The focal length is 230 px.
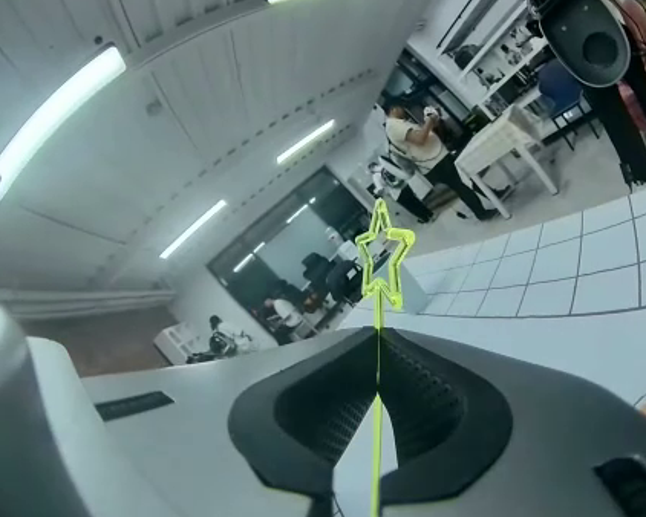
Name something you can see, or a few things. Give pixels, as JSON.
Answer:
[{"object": "star stick", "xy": [377, 427]}]

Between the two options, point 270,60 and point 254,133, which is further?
point 254,133

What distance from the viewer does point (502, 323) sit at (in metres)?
0.227

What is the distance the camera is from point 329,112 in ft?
11.593

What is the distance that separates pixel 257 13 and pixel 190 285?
453.3cm

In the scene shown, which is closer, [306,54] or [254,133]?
[306,54]

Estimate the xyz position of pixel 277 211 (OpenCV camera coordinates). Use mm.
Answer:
(-904, -894, 4603)

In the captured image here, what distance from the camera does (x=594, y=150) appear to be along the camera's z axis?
93.4 cm

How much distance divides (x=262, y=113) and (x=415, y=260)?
301.4 cm

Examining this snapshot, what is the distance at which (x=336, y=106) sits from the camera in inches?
136.92

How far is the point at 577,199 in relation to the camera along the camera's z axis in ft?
3.128

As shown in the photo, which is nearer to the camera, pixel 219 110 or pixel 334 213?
pixel 219 110

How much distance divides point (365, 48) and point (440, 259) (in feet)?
12.416

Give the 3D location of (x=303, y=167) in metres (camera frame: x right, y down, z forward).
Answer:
(-0.454, -1.868, 4.676)

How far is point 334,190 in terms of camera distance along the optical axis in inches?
181.05

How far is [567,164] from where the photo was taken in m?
1.222

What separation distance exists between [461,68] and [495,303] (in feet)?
10.718

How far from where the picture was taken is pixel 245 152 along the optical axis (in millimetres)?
3070
